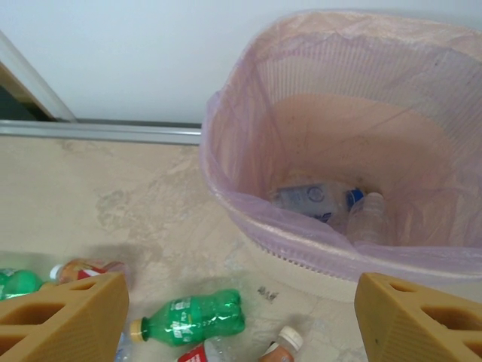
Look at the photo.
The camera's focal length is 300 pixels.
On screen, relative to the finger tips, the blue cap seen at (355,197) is higher.
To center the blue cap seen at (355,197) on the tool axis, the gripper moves 0.18 m right and 0.17 m down.
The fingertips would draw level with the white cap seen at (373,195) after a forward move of 0.35 m.
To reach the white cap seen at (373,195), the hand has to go right.
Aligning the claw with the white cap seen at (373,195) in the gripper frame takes 0.21 m right and 0.17 m down.
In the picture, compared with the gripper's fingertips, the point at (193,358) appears lower.
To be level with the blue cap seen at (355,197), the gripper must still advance 0.35 m.
